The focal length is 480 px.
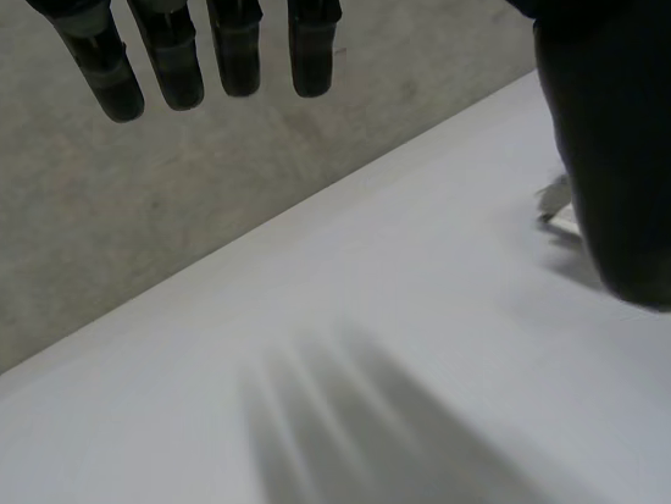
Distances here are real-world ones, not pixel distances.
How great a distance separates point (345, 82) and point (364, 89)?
31mm

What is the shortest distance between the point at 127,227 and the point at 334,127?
1.078 ft

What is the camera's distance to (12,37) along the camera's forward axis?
22.19 inches

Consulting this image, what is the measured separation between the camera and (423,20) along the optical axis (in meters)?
0.73

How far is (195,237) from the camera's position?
26.62 inches

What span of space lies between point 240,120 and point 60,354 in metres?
0.39

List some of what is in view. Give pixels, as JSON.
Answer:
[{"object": "label", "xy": [553, 200]}]

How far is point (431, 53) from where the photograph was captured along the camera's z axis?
746 mm

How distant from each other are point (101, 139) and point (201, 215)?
0.527 ft

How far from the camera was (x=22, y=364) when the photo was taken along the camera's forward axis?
62.0 cm

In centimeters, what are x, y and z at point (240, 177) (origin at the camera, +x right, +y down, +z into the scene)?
(-13.6, -10.7, 68.3)

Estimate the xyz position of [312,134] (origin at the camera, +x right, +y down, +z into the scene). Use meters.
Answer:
(-0.034, -0.174, 0.707)

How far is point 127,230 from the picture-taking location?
644mm

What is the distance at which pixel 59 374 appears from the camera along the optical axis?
0.54 meters

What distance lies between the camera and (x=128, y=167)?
0.63 metres
